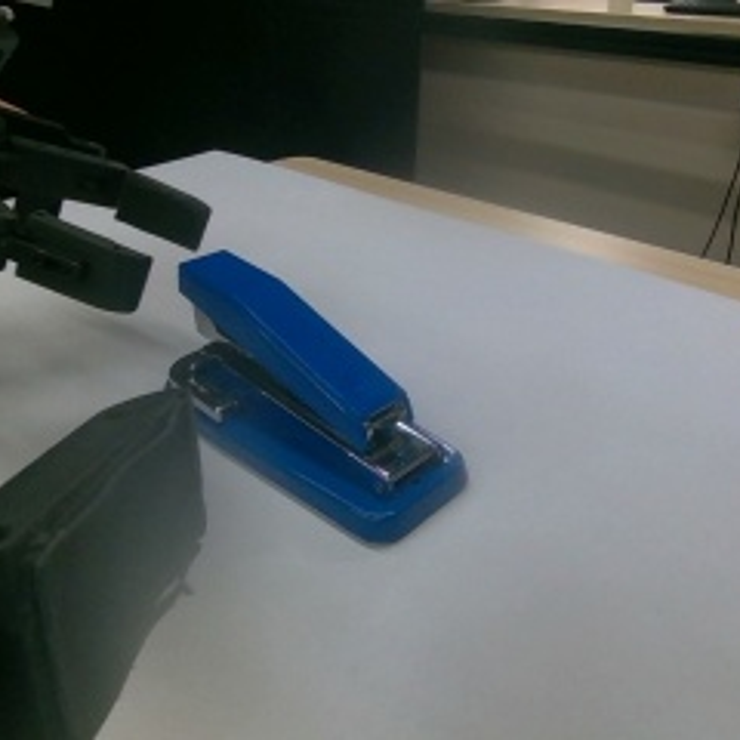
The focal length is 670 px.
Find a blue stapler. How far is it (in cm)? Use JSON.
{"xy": [303, 408], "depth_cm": 24.6}
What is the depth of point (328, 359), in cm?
23.7
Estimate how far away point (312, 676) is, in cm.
17.9
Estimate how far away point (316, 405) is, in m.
0.235
